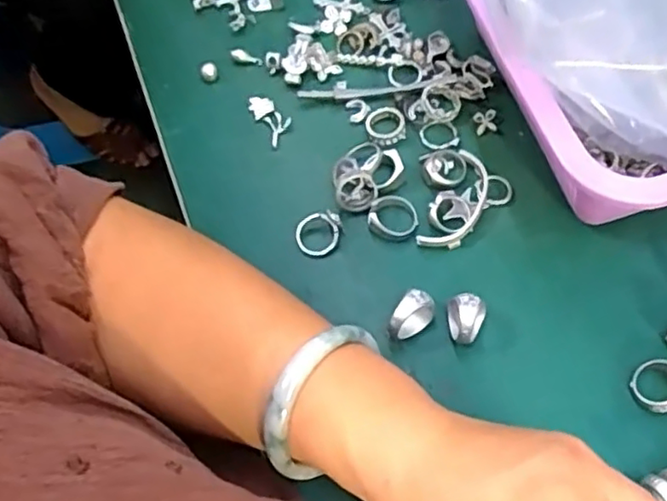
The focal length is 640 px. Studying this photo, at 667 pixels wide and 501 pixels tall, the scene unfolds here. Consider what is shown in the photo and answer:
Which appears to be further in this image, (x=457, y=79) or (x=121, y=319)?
(x=457, y=79)

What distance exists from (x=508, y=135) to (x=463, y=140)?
0.028 m

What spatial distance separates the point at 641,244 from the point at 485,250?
8.7cm

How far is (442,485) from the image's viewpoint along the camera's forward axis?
0.667ft

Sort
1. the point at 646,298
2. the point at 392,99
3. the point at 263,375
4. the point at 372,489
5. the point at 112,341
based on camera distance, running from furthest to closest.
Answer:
the point at 392,99
the point at 646,298
the point at 112,341
the point at 263,375
the point at 372,489

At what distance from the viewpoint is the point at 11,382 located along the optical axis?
0.208 metres

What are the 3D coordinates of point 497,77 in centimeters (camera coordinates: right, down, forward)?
(10.2, -10.5, 39.2)

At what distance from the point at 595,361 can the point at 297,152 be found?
206 millimetres

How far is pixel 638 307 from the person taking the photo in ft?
1.060

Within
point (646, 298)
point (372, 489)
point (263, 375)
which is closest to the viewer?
point (372, 489)

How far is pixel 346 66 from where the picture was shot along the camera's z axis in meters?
0.406

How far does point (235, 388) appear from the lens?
256mm

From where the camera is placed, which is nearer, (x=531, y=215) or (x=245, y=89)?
(x=531, y=215)

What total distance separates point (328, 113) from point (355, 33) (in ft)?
0.196

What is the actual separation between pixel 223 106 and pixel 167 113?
33mm

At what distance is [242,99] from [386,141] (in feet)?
0.301

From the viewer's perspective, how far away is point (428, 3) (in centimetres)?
41.7

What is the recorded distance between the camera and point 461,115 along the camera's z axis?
0.383m

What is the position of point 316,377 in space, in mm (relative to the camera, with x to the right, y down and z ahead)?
(-6, 50, 248)

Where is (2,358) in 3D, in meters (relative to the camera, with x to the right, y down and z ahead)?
(-0.100, 0.034, 0.207)

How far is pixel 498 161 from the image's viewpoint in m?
0.368

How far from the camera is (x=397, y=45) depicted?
0.410 metres

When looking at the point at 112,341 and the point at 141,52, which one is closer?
the point at 112,341
